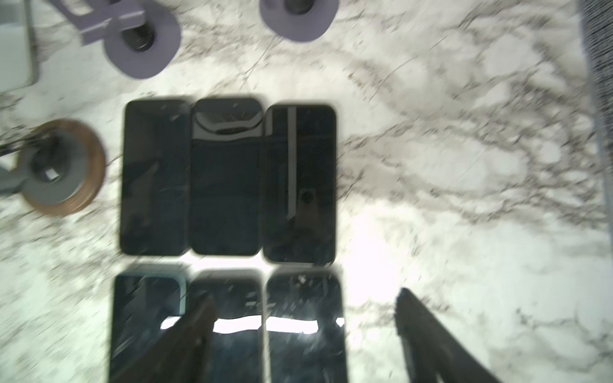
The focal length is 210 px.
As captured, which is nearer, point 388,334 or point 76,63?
point 388,334

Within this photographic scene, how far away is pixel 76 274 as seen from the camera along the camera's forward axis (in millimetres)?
214

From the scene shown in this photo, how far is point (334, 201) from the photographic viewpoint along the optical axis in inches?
7.98

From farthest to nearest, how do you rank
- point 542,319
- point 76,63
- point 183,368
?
point 76,63 → point 542,319 → point 183,368

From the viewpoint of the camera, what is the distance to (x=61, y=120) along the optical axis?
0.734 ft

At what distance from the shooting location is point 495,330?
198 mm

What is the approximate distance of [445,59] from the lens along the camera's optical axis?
21.9 cm

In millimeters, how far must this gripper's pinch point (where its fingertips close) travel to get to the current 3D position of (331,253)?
111

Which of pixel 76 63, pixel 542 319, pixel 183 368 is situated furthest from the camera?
pixel 76 63

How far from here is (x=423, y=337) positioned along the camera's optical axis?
0.074m

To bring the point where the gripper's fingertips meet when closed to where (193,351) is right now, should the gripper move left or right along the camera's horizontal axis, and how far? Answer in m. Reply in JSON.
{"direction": "left", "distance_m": 0.038}

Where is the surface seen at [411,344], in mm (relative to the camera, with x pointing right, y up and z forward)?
(44, -58, 83)

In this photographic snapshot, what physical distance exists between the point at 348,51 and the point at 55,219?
343 millimetres

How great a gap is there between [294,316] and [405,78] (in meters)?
0.247

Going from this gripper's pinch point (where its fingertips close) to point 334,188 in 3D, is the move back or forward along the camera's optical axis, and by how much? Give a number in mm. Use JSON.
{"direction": "forward", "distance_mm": 109}

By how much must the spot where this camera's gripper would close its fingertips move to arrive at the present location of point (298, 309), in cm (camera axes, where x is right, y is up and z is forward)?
(0.1, -6.2, 11.0)

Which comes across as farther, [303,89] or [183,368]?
[303,89]

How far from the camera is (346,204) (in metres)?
0.211

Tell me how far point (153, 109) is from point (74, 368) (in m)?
0.249

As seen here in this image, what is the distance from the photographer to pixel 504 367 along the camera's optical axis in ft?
0.639

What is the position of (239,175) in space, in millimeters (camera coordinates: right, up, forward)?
(-57, 8, 208)

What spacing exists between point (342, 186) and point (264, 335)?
154mm

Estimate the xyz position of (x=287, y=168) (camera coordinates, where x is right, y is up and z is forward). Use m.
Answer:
(-0.011, 0.014, 0.207)

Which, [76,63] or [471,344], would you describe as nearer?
[471,344]

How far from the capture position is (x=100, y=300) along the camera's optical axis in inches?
8.32

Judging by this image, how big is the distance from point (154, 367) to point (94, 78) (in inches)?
11.48

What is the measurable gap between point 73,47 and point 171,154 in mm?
168
